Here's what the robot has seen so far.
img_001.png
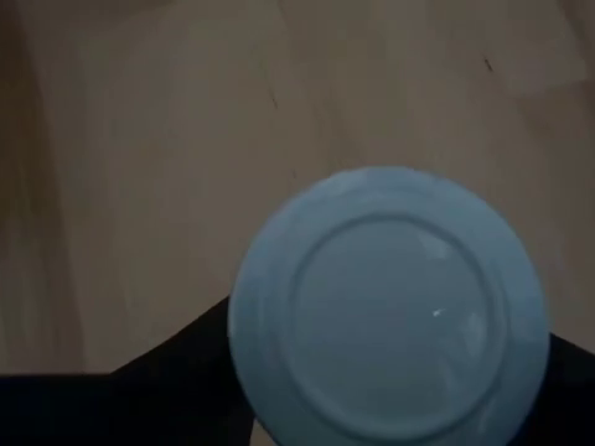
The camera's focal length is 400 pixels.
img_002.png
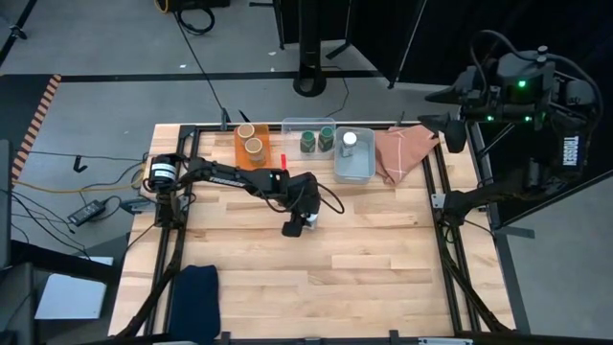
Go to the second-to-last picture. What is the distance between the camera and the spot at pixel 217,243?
About 16.5 centimeters.
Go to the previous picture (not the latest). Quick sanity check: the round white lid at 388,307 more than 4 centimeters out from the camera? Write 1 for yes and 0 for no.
1
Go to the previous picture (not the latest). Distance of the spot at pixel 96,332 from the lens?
About 15.7 centimeters.
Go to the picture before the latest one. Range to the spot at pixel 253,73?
About 18.2 centimeters.
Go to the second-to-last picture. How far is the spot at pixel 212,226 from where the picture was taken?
About 16.7 centimeters.
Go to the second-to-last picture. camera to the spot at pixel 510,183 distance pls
About 17.2 centimeters.
